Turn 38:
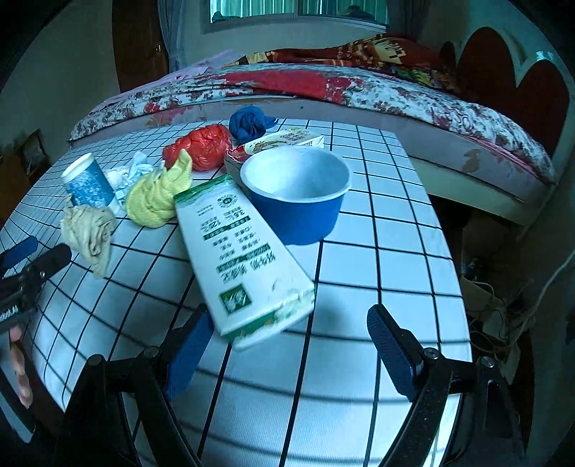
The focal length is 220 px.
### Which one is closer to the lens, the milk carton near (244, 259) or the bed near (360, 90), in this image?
the milk carton

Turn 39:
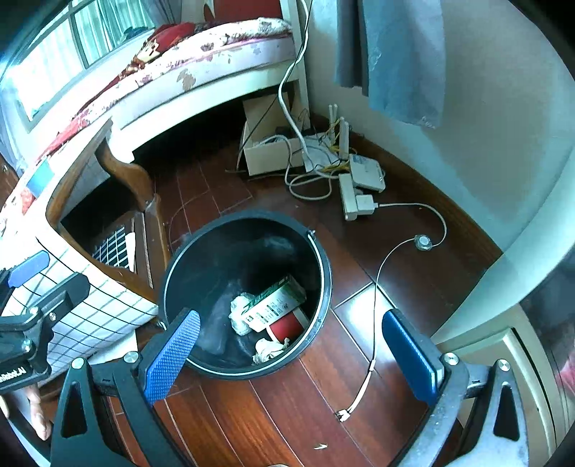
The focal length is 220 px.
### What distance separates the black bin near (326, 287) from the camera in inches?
9.8 inches

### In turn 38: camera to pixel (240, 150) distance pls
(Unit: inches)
8.8 inches

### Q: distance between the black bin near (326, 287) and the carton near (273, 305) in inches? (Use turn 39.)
7.3 inches

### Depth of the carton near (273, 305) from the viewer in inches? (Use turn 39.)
16.0 inches

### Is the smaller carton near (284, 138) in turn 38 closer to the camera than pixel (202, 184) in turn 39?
yes

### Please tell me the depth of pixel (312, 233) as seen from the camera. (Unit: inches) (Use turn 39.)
11.2 inches

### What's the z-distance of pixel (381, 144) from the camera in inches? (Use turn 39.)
25.3 inches

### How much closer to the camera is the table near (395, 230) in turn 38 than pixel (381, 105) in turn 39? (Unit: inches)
6.6 inches

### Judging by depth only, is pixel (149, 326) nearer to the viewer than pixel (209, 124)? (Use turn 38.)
yes

